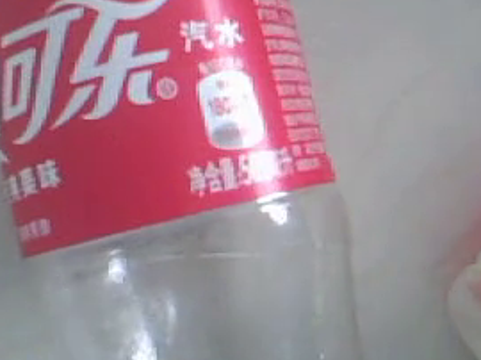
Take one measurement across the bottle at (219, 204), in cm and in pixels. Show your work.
Physical span ≈ 5.7 cm
Edge pixels: (26, 254), (332, 176)
Span in the image = √((332 - 26)² + (254 - 176)²) = 316 px
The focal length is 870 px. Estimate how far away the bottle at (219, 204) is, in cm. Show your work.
Distance = focal length × physical span / span in the image = 870 × 5.7 / 316 = 15.7 cm
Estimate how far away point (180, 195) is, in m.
0.148
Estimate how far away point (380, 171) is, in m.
0.216
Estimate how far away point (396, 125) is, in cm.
21.8
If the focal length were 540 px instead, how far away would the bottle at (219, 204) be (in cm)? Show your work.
Distance = focal length × physical span / span in the image = 540 × 5.7 / 316 = 9.7 cm
